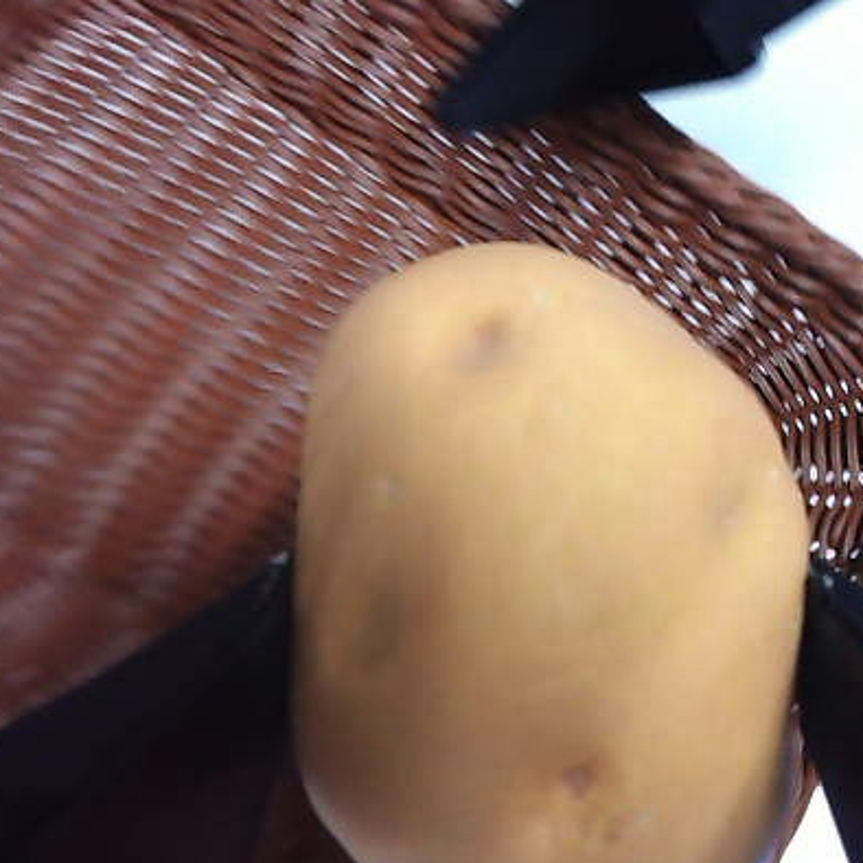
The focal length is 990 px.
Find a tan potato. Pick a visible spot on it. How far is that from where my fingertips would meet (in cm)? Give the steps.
Where the fingertips would meet: at (543, 585), depth ≈ 13.3 cm
Tan potato: at (550, 579), depth ≈ 9.2 cm
Ahead = object depth − fingertip depth = 9.2 − 13.3 = -4.1 cm
Right of the fingertips ≈ 0.1 cm
Down from the fingertips ≈ -0.9 cm
Straight-line distance = √(ahead² + right² + down²) = √((-4.1)² + 0.1² + (-0.9)²) = 4.2 cm
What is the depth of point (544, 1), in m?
0.226
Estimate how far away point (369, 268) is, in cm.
29.0
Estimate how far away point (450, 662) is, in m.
0.094
